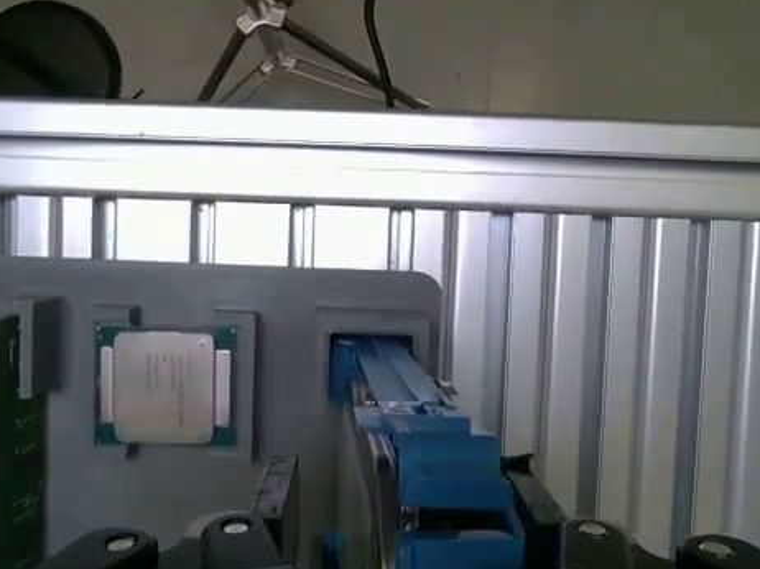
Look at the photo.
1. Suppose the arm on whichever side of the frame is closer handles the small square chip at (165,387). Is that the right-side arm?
No
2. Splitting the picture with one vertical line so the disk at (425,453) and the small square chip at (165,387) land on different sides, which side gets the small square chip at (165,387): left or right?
Left
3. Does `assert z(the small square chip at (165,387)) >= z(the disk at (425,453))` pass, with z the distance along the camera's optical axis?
Yes
